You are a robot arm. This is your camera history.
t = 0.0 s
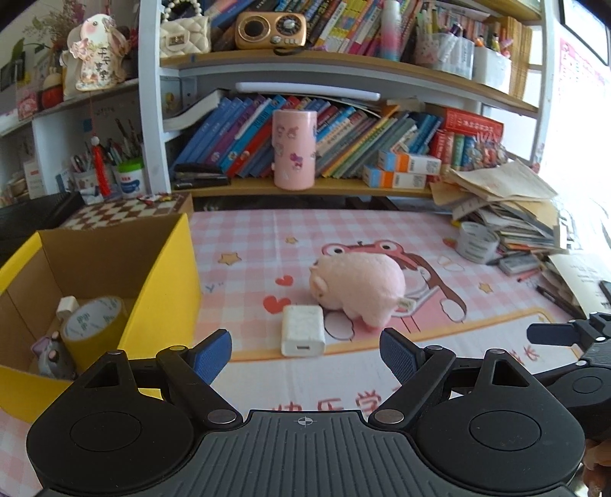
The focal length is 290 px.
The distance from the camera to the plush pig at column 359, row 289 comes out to 29 cm.
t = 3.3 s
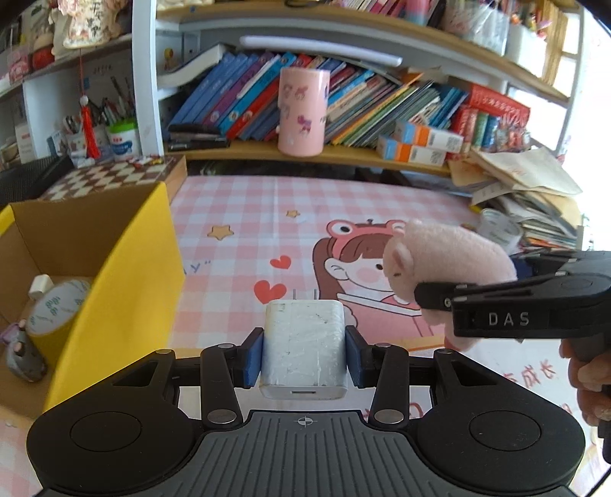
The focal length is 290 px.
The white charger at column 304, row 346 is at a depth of 13 cm.
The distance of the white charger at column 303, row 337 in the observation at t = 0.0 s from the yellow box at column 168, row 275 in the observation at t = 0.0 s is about 14 cm.
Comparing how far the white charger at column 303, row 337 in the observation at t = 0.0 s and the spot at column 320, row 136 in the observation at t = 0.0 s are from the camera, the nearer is the white charger at column 303, row 337 in the observation at t = 0.0 s.
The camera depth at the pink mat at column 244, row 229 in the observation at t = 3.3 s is 38 cm.
